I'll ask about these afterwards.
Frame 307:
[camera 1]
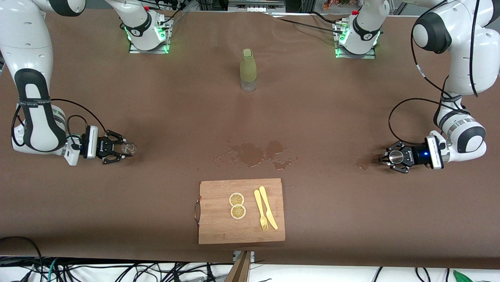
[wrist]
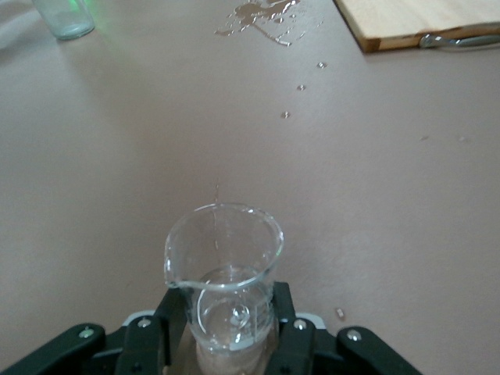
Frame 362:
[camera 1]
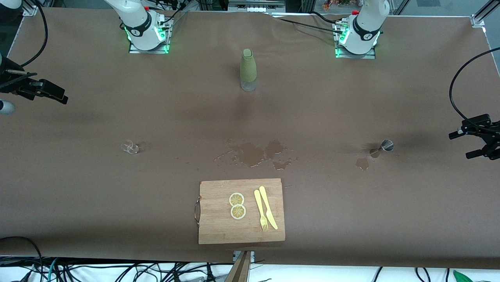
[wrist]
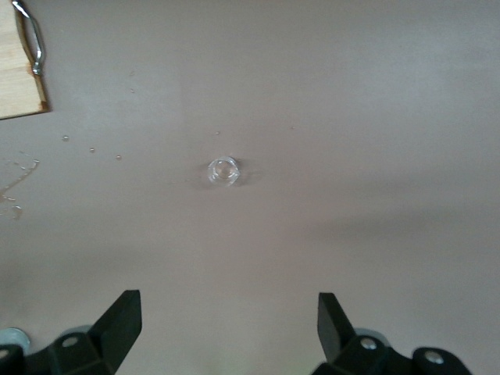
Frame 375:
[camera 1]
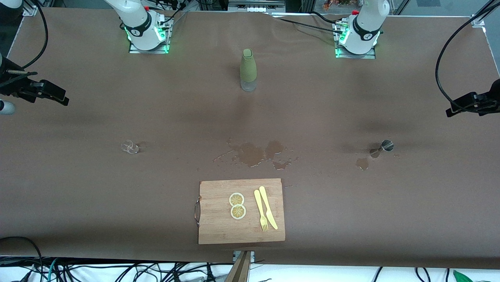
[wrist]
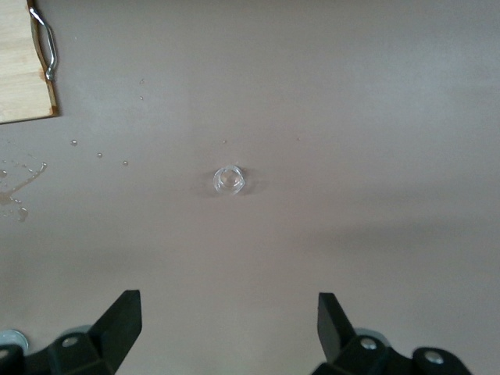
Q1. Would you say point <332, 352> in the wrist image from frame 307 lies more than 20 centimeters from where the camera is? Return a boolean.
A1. False

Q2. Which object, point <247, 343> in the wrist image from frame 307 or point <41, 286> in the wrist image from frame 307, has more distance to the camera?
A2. Comparing point <247, 343> in the wrist image from frame 307 with point <41, 286> in the wrist image from frame 307, the object at greater depth is point <41, 286> in the wrist image from frame 307.

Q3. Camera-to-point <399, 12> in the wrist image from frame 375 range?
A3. Measured from the camera, point <399, 12> in the wrist image from frame 375 is 50.7 centimeters away.

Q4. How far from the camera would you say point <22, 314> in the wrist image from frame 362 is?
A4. Measured from the camera, point <22, 314> in the wrist image from frame 362 is 62.2 centimeters away.

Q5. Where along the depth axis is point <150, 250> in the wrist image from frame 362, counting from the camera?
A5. Point <150, 250> in the wrist image from frame 362 is at a depth of 59.1 centimeters.

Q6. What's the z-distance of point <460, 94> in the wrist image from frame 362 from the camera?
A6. Relative to the camera, point <460, 94> in the wrist image from frame 362 sits at a depth of 52.7 centimeters.

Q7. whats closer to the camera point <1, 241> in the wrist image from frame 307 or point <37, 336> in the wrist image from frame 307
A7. Point <1, 241> in the wrist image from frame 307 and point <37, 336> in the wrist image from frame 307 differ in depth, and the closer of them is point <37, 336> in the wrist image from frame 307.

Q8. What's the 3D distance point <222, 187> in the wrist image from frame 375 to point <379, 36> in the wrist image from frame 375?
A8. Point <379, 36> in the wrist image from frame 375 lies at a distance from point <222, 187> in the wrist image from frame 375 of about 37.9 centimeters.

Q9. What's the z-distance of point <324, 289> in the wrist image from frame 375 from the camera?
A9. The depth of point <324, 289> in the wrist image from frame 375 is 59.8 centimeters.

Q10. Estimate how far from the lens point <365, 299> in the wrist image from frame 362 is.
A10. The distance between the lens and point <365, 299> in the wrist image from frame 362 is 60.7 centimeters.

